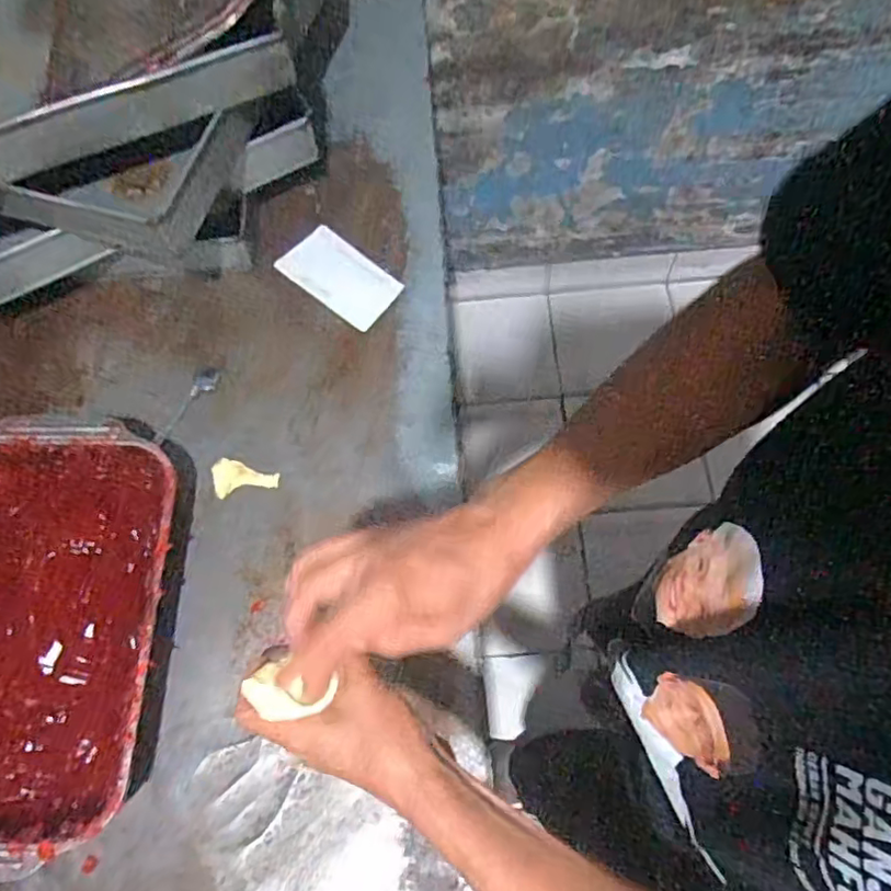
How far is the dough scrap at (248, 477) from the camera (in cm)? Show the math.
Opposite edges: (212, 487), (279, 473)
Physical size: about 7.5 cm
Size in the image = sqrt((279 - 212)^2 + (487 - 473)^2) = 68 px
Focal length: about 660 px
Depth = focal length * physical size / size in the image = 660 * 7.5 / 68 = 72.8 cm
